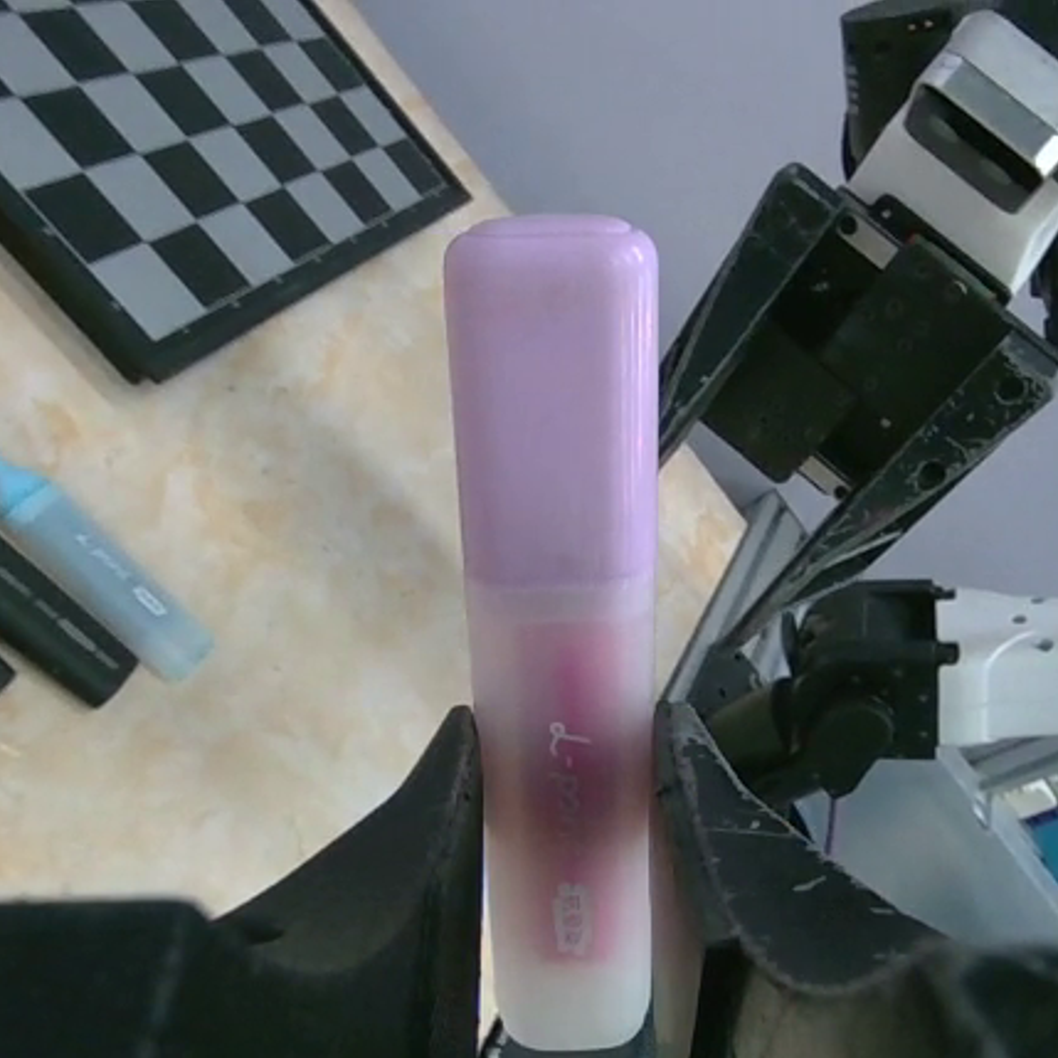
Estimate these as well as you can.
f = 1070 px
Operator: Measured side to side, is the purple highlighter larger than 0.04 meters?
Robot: No.
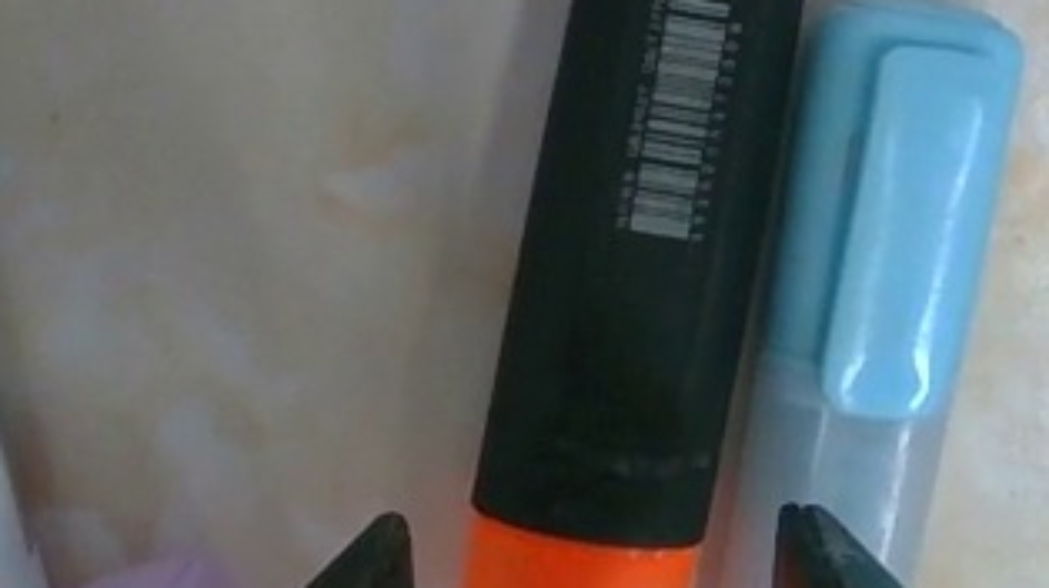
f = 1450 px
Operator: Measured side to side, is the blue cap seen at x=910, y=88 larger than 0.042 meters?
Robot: No.
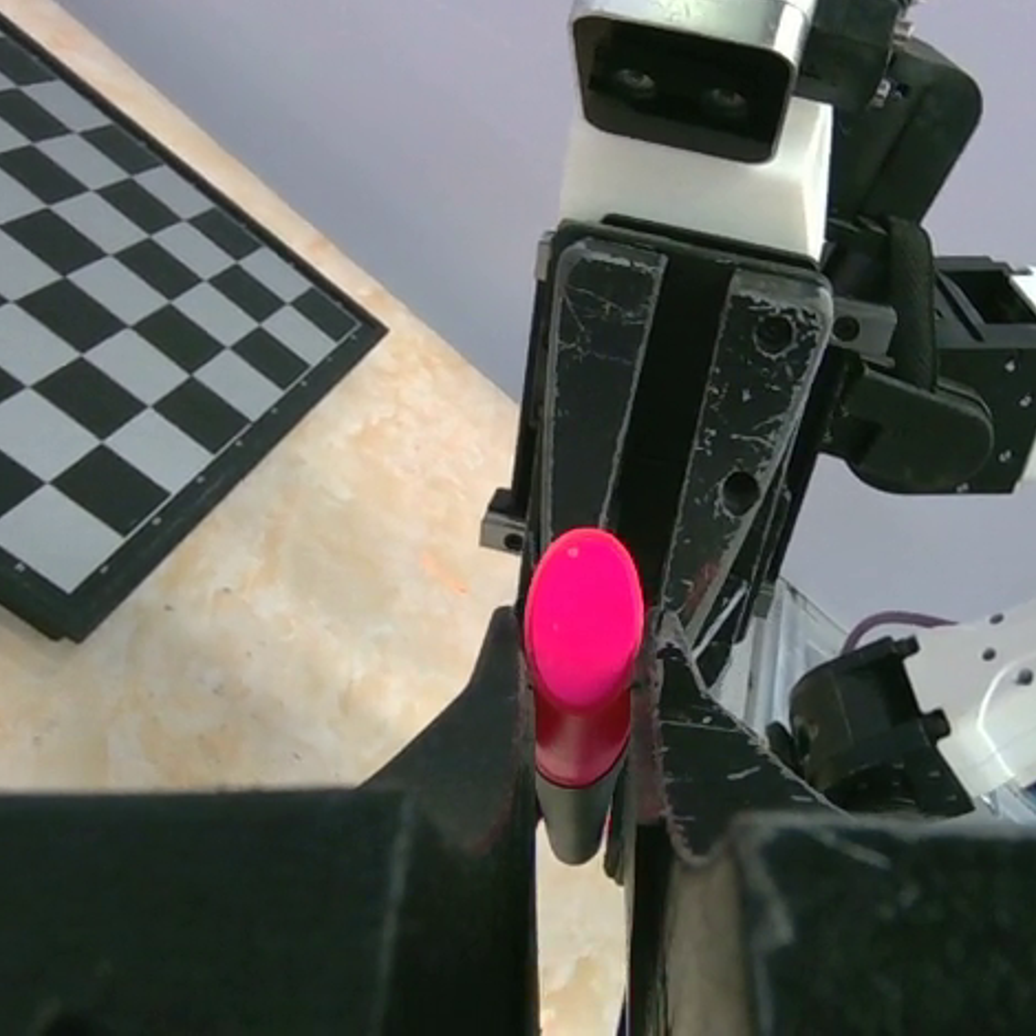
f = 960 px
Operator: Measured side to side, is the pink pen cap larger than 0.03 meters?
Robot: No.
